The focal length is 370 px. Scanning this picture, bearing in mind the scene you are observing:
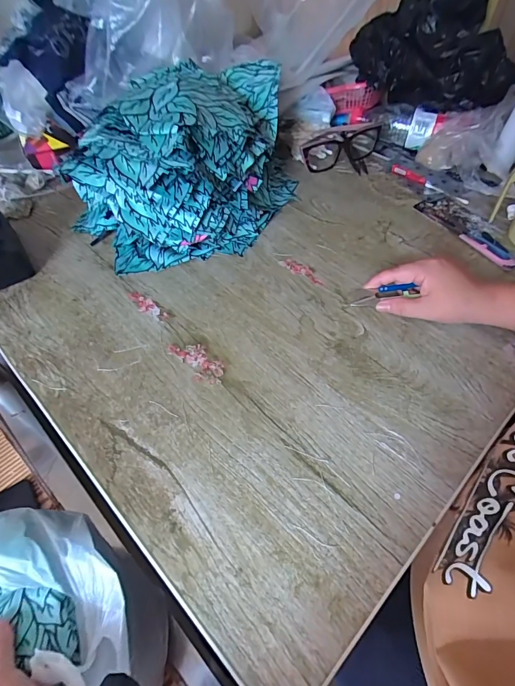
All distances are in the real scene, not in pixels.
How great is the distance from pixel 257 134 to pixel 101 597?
0.56 m

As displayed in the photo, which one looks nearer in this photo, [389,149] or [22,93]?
[22,93]

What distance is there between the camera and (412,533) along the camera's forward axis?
29.5 centimetres

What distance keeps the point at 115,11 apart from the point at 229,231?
0.32 metres

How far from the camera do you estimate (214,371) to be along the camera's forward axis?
387 millimetres

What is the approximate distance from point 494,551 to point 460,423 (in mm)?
177

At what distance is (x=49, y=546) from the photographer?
40.3cm

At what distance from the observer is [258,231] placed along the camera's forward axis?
516 millimetres

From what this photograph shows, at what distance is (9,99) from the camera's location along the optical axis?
0.53 m

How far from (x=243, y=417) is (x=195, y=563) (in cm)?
12.8

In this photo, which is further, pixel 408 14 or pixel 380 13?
pixel 380 13

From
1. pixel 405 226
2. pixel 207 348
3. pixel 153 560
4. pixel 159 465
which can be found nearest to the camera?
pixel 153 560

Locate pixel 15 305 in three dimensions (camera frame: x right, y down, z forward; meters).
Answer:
(-0.288, -0.044, 0.445)

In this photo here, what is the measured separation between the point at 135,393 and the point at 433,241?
43.2 centimetres

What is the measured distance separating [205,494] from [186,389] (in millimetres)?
106

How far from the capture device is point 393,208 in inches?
21.80

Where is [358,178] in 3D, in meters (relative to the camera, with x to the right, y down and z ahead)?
(0.164, -0.266, 0.605)

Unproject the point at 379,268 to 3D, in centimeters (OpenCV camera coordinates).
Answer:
(15.6, -9.5, 47.5)

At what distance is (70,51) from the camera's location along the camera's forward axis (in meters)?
0.53

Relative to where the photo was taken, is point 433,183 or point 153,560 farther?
point 433,183

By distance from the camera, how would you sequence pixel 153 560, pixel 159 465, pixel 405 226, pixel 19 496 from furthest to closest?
pixel 19 496, pixel 405 226, pixel 159 465, pixel 153 560

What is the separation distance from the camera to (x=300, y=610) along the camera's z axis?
0.27 m

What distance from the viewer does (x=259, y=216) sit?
51.8 cm
